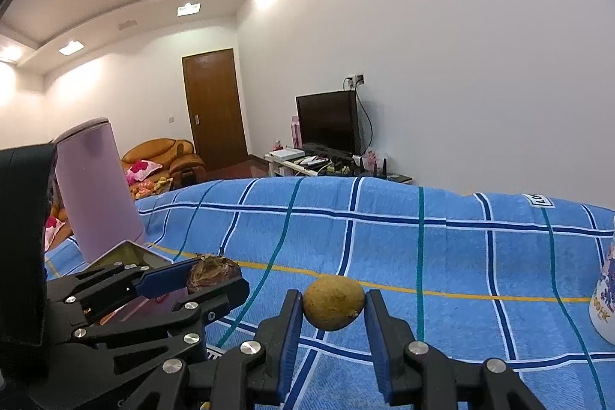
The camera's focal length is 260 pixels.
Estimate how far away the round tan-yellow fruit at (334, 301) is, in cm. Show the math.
Real size: about 2.5 cm
Endpoints: (334, 275), (334, 331)
Apparent size = 331 - 275 = 56 px
Distance = focal length * real size / apparent size = 260 * 2.5 / 56 = 11.6 cm
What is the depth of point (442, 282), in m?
0.232
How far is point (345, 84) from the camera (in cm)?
165.0
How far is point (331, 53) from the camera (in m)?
1.688
